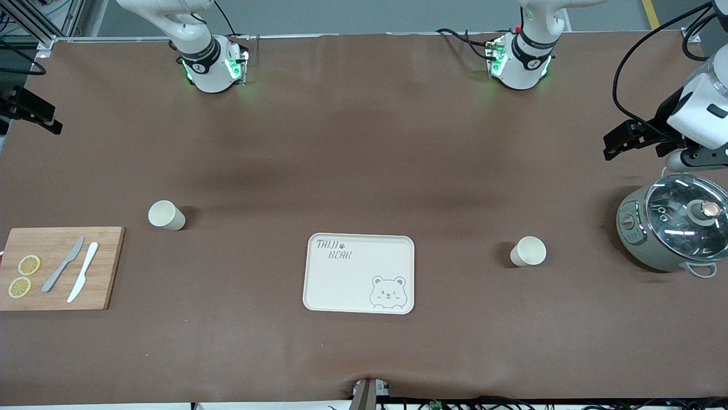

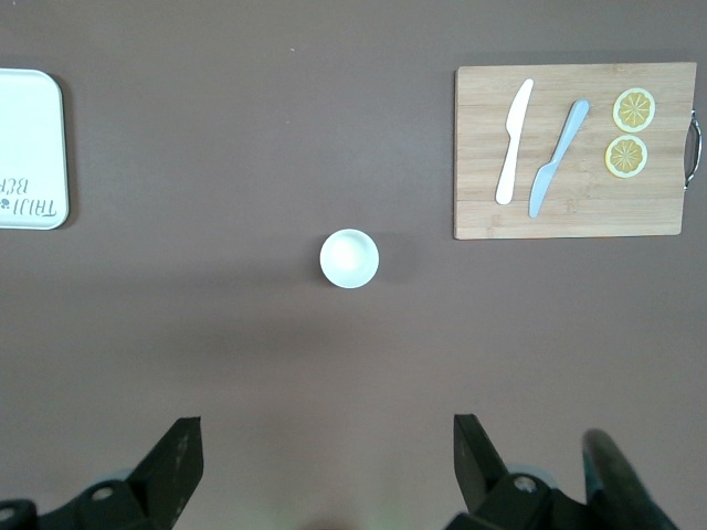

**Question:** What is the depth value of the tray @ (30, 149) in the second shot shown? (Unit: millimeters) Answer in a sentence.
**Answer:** The tray @ (30, 149) in the second shot shown has a depth from the camera of 604mm.

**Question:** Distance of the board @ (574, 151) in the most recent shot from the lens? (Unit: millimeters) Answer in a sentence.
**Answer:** Relative to the camera, the board @ (574, 151) in the most recent shot sits at a depth of 608mm.

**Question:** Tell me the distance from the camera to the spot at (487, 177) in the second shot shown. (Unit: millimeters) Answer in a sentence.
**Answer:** The camera sees the spot at (487, 177) in the second shot shown at a depth of 610mm.

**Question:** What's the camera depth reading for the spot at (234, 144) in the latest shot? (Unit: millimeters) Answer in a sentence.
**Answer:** From where the picture was taken, the spot at (234, 144) in the latest shot is about 613mm away.

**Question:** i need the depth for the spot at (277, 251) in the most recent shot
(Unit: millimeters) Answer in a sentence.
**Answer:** The spot at (277, 251) in the most recent shot appears at a camera distance of 635mm.

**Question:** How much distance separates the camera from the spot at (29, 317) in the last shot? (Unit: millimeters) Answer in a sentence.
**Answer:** The spot at (29, 317) in the last shot sits 646mm from the camera.

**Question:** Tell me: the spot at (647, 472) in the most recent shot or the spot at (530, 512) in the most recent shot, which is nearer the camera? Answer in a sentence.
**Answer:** Of the spot at (647, 472) in the most recent shot and the spot at (530, 512) in the most recent shot, the lower depth value goes to the spot at (530, 512) in the most recent shot.

